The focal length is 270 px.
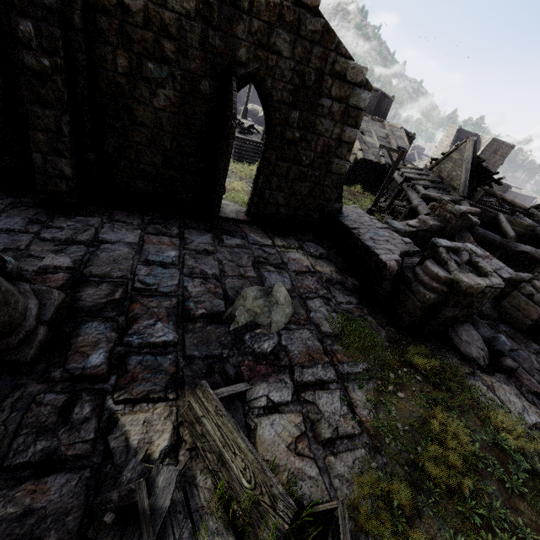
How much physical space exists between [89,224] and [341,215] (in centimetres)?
780

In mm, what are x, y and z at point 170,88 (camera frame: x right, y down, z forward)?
(-2397, -4359, 6473)

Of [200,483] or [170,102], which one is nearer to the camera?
[200,483]

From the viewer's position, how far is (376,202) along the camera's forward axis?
56.3 feet

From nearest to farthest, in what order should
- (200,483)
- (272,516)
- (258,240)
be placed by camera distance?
(272,516) → (200,483) → (258,240)

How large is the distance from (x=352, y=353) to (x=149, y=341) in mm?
3959

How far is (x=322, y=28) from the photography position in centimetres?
648

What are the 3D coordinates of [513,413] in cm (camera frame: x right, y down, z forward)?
(512, 301, 568)

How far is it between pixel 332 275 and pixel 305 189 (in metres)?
3.10

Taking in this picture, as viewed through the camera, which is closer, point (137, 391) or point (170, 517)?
point (170, 517)

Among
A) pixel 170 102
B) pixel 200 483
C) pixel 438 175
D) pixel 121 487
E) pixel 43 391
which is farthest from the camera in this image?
pixel 438 175

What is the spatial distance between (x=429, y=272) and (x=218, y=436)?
5.63 m

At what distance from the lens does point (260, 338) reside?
528cm

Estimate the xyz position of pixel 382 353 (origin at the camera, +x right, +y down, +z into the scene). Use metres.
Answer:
(2.49, 1.83, 5.96)

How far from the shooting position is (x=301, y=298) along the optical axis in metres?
6.69

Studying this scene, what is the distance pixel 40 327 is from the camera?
144 inches

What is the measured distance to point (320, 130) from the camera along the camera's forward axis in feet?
26.1

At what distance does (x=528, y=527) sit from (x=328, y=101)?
367 inches

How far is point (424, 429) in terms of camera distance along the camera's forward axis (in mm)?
4418

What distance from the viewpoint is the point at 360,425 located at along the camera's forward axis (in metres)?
4.45

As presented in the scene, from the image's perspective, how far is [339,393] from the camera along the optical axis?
4.82m

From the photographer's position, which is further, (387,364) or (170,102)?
(170,102)

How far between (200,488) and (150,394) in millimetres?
1375
